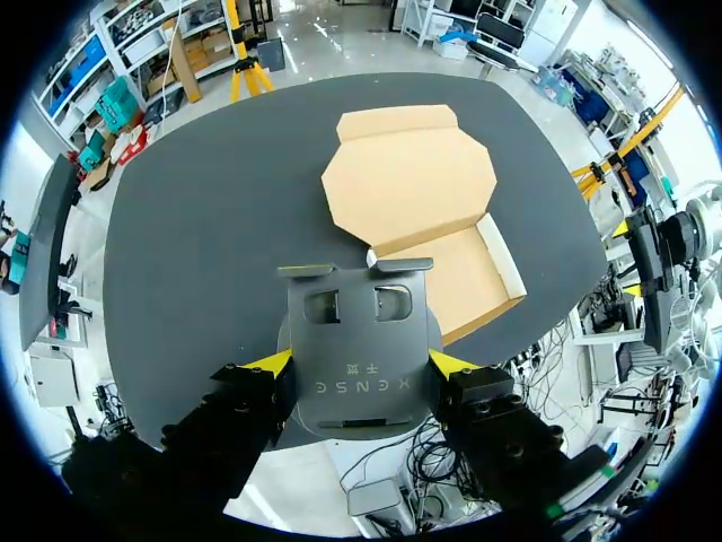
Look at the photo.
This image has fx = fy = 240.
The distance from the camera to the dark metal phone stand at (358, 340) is 9 cm.
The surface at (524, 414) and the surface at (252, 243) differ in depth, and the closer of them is the surface at (524, 414).
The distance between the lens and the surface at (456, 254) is 34 cm.
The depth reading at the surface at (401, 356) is 9 cm.
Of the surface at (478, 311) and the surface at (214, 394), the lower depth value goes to the surface at (214, 394).
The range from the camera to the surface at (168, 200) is 33 cm.
